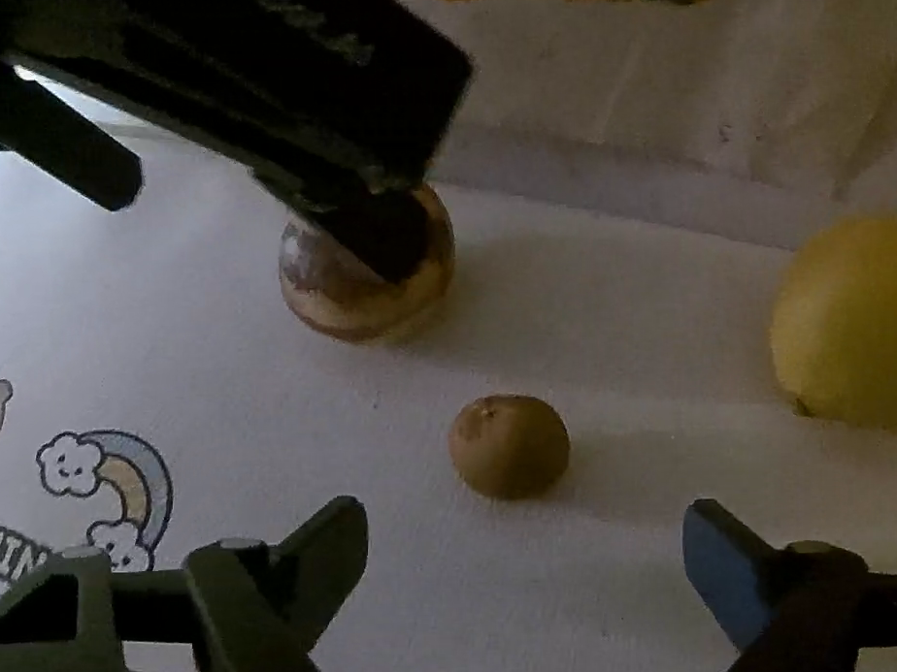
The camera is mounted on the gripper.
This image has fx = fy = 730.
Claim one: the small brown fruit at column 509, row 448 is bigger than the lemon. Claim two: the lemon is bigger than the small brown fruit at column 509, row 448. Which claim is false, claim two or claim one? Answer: Claim one.
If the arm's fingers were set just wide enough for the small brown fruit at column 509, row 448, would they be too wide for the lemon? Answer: No.
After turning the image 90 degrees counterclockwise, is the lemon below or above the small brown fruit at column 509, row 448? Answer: Above.
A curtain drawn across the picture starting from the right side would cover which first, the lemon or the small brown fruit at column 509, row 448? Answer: The lemon.
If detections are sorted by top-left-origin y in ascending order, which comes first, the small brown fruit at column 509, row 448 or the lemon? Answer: The lemon.
